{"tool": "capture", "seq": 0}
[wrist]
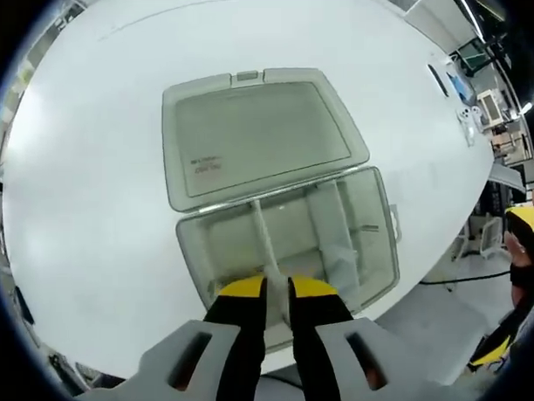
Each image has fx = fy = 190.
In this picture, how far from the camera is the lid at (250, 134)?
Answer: The lid at (250, 134) lies at roughly 0.148 m from the camera.
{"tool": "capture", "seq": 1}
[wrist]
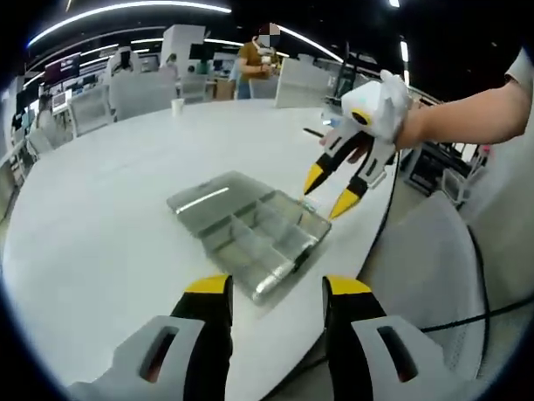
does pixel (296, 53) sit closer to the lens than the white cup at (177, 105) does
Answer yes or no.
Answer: No.
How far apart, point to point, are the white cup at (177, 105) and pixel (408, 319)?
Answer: The direct distance between the white cup at (177, 105) and pixel (408, 319) works out to 1.064 m.
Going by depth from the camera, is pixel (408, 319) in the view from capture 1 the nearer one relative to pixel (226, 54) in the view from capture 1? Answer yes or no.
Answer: Yes.
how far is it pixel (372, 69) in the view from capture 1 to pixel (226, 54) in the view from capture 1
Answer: The direct distance between pixel (372, 69) in the view from capture 1 and pixel (226, 54) in the view from capture 1 works out to 4.049 m.
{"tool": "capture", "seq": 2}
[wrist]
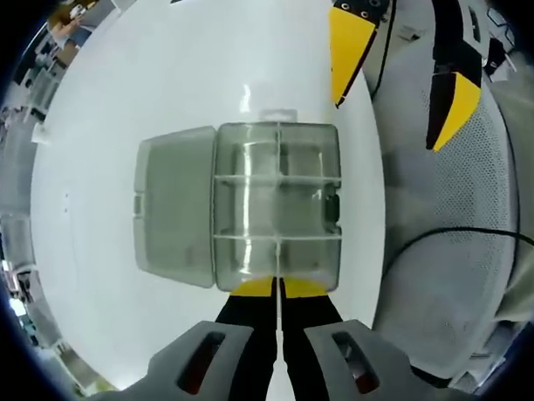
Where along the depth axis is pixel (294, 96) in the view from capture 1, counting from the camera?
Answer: The distance from the camera to pixel (294, 96) in the view from capture 1 is 1.210 m.
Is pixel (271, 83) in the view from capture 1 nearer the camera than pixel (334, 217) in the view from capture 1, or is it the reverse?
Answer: Measured from the camera, the closer of pixel (271, 83) in the view from capture 1 and pixel (334, 217) in the view from capture 1 is pixel (334, 217) in the view from capture 1.
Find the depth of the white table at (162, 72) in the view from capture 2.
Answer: From where the picture was taken, the white table at (162, 72) in the view from capture 2 is about 0.223 m away.
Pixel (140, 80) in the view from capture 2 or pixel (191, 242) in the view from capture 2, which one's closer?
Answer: Between pixel (191, 242) in the view from capture 2 and pixel (140, 80) in the view from capture 2, the one more in the foreground is pixel (191, 242) in the view from capture 2.
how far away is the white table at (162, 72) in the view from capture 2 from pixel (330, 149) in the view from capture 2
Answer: Measured point to point, pixel (330, 149) in the view from capture 2 and the white table at (162, 72) in the view from capture 2 are 0.301 m apart.
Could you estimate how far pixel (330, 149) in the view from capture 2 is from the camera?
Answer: The camera sees pixel (330, 149) in the view from capture 2 at a depth of 0.166 m.
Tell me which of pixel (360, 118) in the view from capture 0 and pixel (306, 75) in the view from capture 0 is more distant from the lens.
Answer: Checking pixel (360, 118) in the view from capture 0 against pixel (306, 75) in the view from capture 0, the farther from the camera turns out to be pixel (360, 118) in the view from capture 0.
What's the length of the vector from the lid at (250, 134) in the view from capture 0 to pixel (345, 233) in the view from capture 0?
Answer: Straight-line distance, the lid at (250, 134) in the view from capture 0 to pixel (345, 233) in the view from capture 0: 0.108 m.
